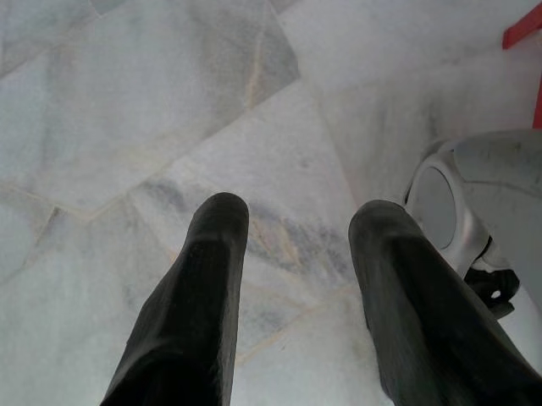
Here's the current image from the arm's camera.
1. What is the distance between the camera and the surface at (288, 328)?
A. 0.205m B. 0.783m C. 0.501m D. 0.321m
C. 0.501m
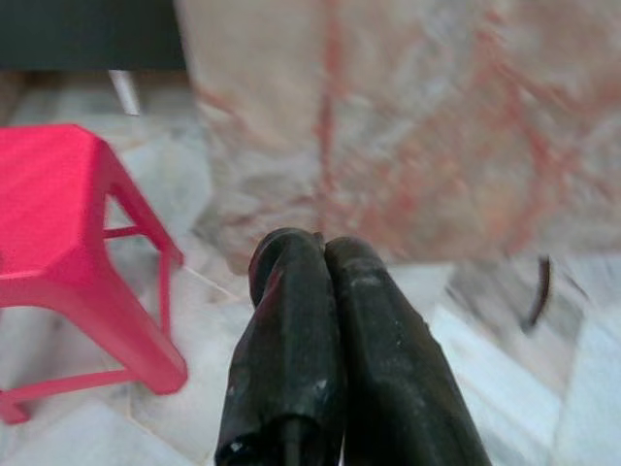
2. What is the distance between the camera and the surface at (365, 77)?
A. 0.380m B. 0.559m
A. 0.380m
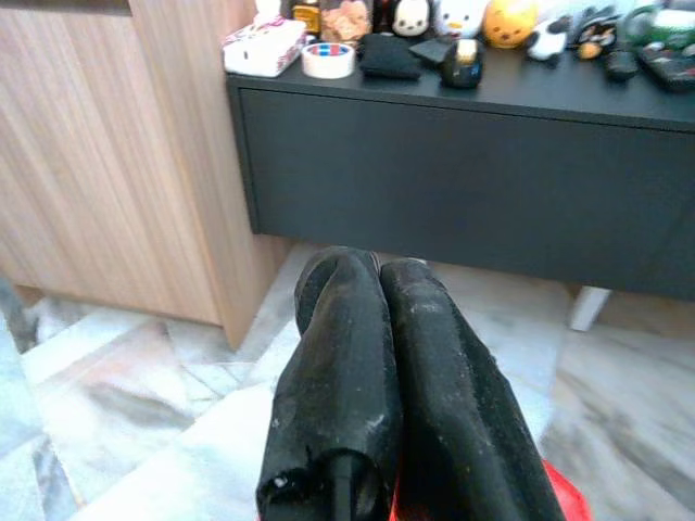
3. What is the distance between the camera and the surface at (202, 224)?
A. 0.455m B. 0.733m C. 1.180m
B. 0.733m
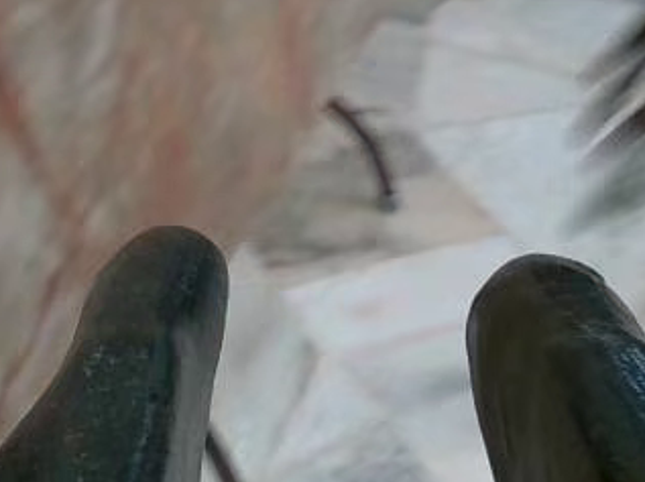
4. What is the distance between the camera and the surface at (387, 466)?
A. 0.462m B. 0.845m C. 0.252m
B. 0.845m
